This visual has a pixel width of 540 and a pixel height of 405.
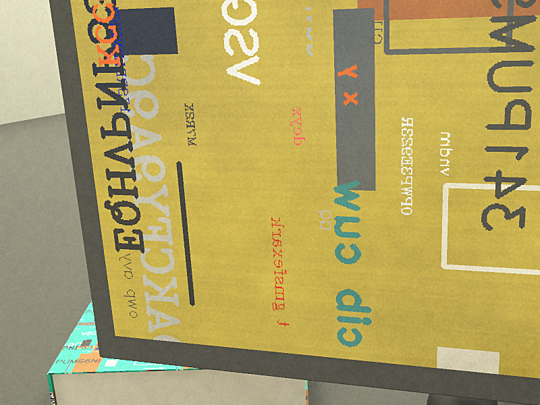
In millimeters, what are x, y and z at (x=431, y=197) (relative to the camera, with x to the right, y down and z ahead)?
(54, -2, 239)

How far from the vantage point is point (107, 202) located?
275 millimetres

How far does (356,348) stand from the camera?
0.265 m

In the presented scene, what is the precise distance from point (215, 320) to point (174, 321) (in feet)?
0.058

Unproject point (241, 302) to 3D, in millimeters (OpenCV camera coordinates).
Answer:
(-11, 38, 272)

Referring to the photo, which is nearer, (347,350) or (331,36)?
(331,36)

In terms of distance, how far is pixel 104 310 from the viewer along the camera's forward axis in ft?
0.960

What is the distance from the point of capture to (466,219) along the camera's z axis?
0.781 ft

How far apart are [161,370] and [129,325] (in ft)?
0.474

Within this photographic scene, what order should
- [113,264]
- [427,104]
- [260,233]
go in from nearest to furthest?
[427,104] < [260,233] < [113,264]

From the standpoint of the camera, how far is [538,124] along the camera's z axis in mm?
222

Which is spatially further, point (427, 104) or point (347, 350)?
point (347, 350)

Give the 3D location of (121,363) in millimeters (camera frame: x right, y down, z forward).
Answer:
(-91, 98, 435)

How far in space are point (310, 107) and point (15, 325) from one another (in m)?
0.407

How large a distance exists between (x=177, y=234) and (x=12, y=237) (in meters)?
0.544

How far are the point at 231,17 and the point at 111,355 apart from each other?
15.0cm

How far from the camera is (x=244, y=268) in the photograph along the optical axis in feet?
0.878

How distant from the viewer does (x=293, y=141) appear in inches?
9.70

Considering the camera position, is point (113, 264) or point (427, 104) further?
point (113, 264)

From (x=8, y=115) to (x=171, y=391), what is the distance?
3.624 ft

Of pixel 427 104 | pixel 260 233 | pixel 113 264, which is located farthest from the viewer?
pixel 113 264

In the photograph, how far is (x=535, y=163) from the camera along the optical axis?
0.226 metres

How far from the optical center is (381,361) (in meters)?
0.263
